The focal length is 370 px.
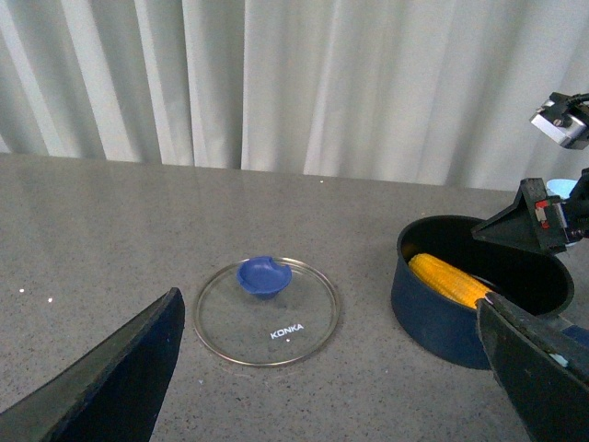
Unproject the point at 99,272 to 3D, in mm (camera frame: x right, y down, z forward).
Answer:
(-258, 60, 485)

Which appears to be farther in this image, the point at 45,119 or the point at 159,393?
the point at 45,119

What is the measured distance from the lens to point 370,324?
41.3 centimetres

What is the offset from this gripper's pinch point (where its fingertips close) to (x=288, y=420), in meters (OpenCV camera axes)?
(-0.013, 0.147, 0.216)

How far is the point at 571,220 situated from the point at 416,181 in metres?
0.450

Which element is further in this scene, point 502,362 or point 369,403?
point 369,403

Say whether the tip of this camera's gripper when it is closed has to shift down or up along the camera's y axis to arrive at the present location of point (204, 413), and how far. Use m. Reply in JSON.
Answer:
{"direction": "down", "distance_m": 0.143}

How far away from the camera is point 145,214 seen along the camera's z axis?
61.3cm

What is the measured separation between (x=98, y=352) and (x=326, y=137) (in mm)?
662

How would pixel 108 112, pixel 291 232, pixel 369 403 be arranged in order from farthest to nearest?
pixel 108 112, pixel 291 232, pixel 369 403

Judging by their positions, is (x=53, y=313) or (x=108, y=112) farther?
(x=108, y=112)

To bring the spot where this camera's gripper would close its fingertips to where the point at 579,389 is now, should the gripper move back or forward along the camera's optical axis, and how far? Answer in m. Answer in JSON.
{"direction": "back", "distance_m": 0.034}

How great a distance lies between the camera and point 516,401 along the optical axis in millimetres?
85

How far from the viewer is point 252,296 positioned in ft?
1.458

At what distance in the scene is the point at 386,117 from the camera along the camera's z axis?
67.5 cm

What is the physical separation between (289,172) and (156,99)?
290 mm

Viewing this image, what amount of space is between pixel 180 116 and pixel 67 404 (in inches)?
28.62

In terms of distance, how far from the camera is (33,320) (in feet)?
1.345

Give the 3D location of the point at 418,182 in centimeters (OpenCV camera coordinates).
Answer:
(24.8, -8.8, 73.1)

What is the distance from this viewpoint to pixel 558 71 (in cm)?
58.0

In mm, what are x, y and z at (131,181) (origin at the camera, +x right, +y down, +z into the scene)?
(-320, -88, 719)

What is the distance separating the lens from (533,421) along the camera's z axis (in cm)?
8.0

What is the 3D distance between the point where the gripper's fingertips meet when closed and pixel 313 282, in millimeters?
372

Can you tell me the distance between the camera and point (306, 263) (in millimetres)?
499

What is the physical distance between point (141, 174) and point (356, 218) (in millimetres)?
448

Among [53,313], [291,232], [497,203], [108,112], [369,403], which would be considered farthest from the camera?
[108,112]

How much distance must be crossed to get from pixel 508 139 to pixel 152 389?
2.407 feet
